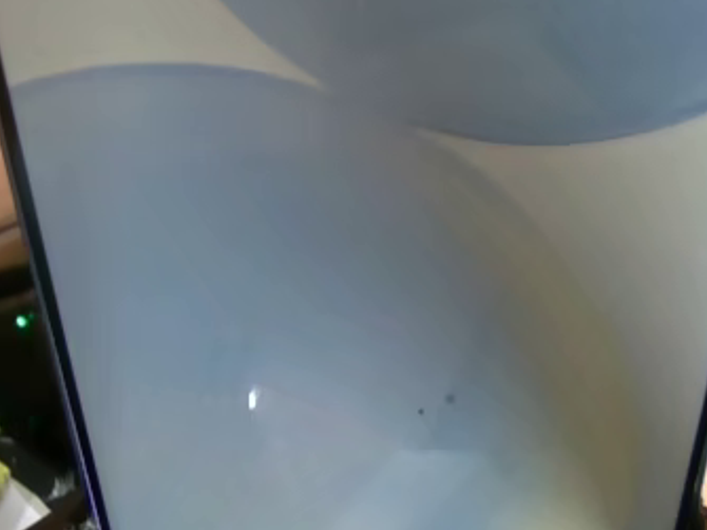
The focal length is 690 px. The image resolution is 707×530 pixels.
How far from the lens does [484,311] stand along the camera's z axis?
7.3cm

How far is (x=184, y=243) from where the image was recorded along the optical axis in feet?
0.237

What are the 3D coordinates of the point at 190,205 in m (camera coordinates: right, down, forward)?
(-0.016, -0.006, 0.071)

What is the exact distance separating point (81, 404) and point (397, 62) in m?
0.052

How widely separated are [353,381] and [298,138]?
0.027 m

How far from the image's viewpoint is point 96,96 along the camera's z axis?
0.068m

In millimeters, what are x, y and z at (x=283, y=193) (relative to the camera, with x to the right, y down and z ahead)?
(-7, -7, 70)

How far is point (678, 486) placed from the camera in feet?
0.256

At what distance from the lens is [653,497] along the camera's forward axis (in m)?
0.079

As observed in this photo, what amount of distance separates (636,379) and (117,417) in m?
0.060

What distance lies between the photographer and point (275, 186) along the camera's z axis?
7.0 centimetres

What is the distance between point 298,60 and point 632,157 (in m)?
0.034

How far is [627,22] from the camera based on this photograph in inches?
2.41

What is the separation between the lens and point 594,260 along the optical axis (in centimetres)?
7.0

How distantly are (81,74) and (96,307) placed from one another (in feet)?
0.079

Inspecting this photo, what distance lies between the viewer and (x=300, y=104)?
6.7 centimetres

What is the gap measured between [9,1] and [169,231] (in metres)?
0.025

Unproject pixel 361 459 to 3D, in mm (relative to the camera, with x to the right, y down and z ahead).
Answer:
(1, 23, 80)
